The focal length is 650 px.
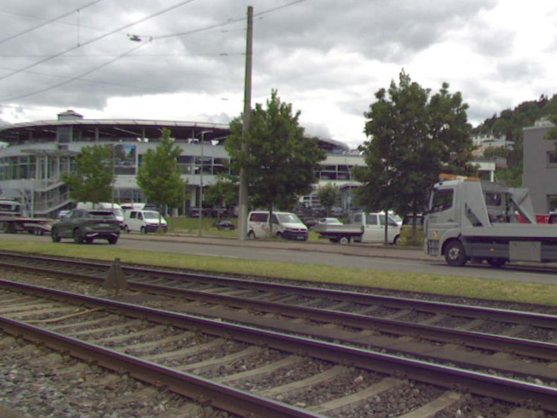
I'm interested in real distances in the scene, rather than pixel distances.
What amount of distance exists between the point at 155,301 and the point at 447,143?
65.6ft

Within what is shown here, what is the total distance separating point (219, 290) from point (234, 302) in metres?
1.55

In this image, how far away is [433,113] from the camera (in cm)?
2743

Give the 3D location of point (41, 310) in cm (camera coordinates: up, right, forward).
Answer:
(-151, -356, 1085)

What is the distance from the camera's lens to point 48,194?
3387 inches

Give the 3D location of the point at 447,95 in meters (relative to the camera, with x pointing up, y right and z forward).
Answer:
(4.97, 7.61, 28.28)

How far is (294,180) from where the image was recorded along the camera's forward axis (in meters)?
36.6

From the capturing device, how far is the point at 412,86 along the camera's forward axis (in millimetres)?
29280

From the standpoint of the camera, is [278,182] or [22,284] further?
[278,182]

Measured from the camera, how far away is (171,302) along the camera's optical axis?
11766 millimetres

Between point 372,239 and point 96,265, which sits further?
point 372,239

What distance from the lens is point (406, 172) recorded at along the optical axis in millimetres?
26786

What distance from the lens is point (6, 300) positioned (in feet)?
42.2

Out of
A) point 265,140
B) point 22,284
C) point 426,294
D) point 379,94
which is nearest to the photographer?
point 426,294

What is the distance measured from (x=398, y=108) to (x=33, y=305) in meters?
18.7

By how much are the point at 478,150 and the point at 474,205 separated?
10712 mm

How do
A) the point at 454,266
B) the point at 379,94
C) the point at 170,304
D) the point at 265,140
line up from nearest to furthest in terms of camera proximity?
the point at 170,304, the point at 454,266, the point at 379,94, the point at 265,140

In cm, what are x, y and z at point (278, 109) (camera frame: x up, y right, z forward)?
(561, 10, 3779)

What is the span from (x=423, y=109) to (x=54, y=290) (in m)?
18.6

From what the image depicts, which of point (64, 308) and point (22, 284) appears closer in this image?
point (64, 308)

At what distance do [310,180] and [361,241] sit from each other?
447cm

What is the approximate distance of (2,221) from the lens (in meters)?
56.8

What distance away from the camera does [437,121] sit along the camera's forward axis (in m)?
26.9
